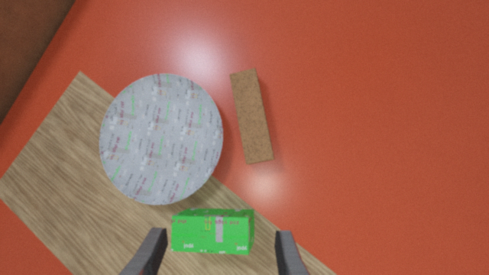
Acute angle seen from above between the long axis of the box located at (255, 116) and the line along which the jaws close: 78 deg
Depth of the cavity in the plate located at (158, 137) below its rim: 26 mm
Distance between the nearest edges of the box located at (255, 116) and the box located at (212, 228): 73 mm
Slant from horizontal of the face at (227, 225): 0 deg
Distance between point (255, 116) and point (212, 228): 176 mm
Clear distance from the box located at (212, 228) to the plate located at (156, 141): 17 mm
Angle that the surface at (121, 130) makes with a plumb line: 61 deg
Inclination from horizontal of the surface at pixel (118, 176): 37 deg
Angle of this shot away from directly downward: 11 deg
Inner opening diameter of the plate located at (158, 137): 219 mm
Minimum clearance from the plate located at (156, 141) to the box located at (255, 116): 28 mm
